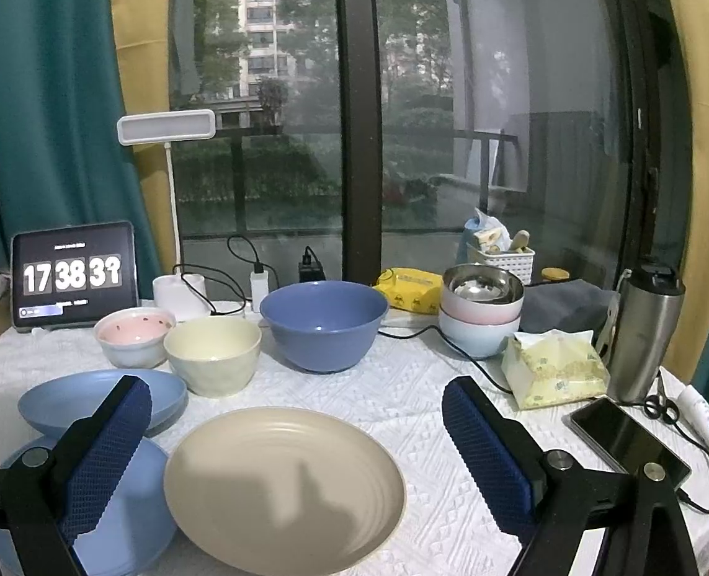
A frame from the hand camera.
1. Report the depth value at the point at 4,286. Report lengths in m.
0.459 meters.
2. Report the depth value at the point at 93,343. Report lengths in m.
0.491 meters.
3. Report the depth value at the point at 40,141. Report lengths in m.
0.475 meters.
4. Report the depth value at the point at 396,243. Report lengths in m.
0.808 meters.
